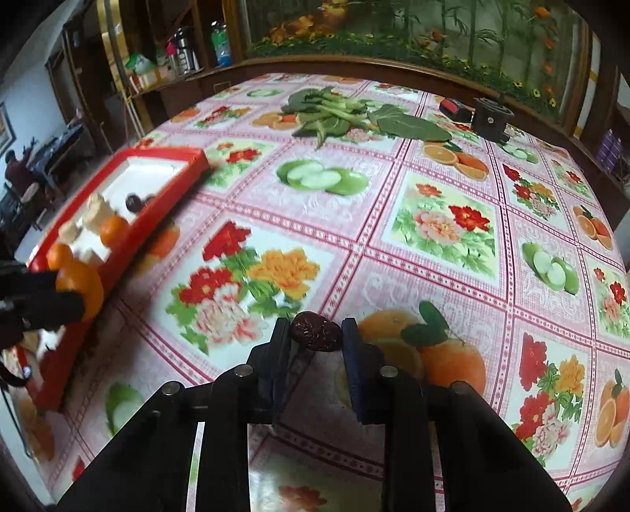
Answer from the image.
Question: Which has the larger depth value, the spot at pixel x=325, y=176 or the spot at pixel x=234, y=300?
Answer: the spot at pixel x=325, y=176

Question: Find the depth of the spot at pixel x=248, y=154. Spell it out.
Answer: twenty-five centimetres

Question: what is distance of the spot at pixel x=212, y=456 to the camera
Spell it out.
Answer: four centimetres

